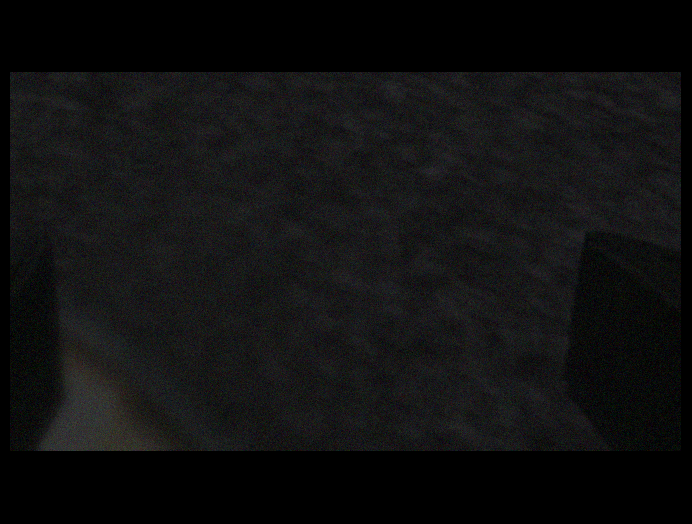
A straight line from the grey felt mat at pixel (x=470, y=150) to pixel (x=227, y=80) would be 6 cm long.
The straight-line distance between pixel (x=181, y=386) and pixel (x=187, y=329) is 1 cm.
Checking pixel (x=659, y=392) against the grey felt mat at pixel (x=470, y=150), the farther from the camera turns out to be the grey felt mat at pixel (x=470, y=150).
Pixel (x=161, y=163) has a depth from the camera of 15 cm.
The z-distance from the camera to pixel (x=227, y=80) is 17 cm.
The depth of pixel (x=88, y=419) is 12 cm.
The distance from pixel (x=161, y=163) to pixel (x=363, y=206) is 4 cm.
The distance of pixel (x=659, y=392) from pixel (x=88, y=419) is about 9 cm.
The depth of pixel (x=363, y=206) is 15 cm.
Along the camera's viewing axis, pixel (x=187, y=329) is 13 cm out.
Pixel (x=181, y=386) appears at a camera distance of 13 cm.
